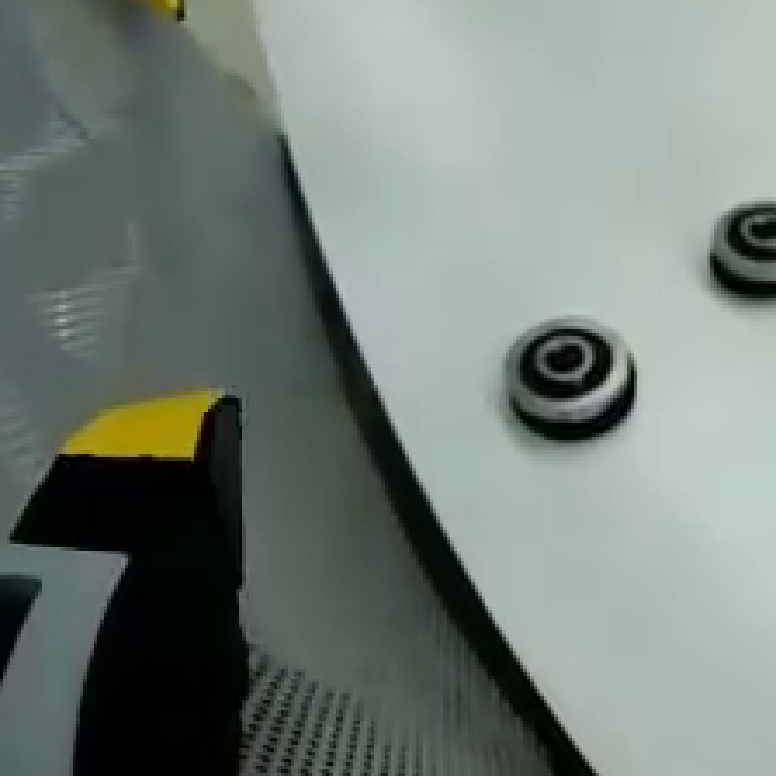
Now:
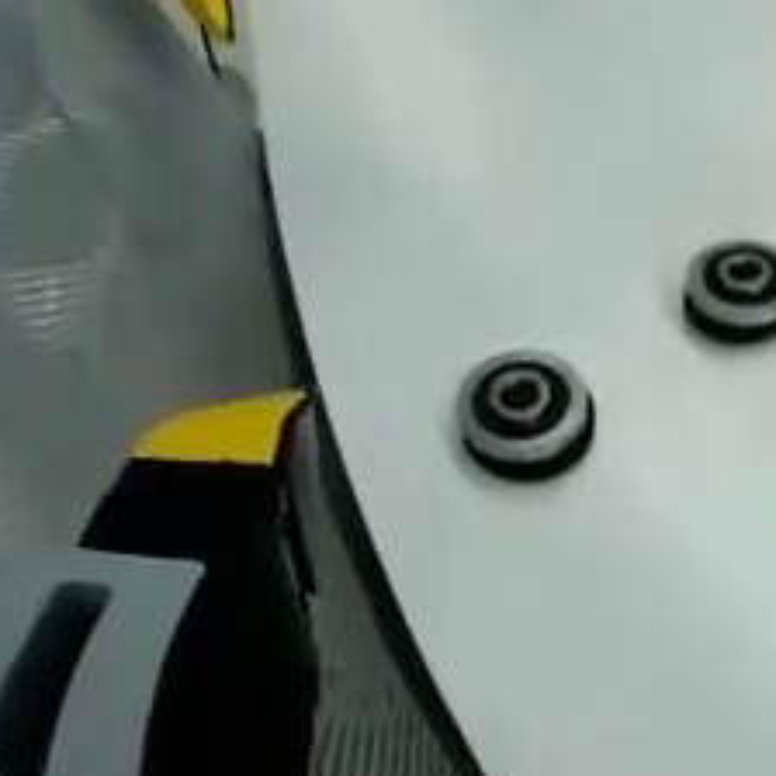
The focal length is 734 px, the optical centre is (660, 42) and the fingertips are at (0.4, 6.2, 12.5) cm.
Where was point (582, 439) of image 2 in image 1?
[625, 399]
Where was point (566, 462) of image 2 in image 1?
[610, 421]
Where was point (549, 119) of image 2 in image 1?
[560, 100]
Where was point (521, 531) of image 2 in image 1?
[573, 491]
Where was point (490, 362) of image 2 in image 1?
[534, 329]
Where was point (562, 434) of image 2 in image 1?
[606, 394]
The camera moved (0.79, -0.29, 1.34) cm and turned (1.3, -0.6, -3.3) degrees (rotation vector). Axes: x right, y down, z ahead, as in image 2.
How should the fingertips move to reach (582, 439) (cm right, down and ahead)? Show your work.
Match in image 1: (625, 399)
Lens distortion: too large to triangulate
Depth ≈ 20.2 cm
Right of the camera ≈ -2.4 cm
Down from the camera ≈ 12.3 cm
Offset = (right, down, depth) - fingertips = (-2.4, 12.3, 20.2) - (0.4, 6.2, 12.5) = (-2.8, 6.1, 7.7) cm
If I closed now, would that point be between the fingertips? no
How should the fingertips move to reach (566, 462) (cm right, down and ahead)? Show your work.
Match in image 1: (610, 421)
Lens distortion: too large to triangulate
Depth ≈ 19.6 cm
Right of the camera ≈ -2.9 cm
Down from the camera ≈ 12.8 cm
Offset = (right, down, depth) - fingertips = (-2.9, 12.8, 19.6) - (0.4, 6.2, 12.5) = (-3.3, 6.6, 7.1) cm
If I closed now, would that point be between the fingertips? no
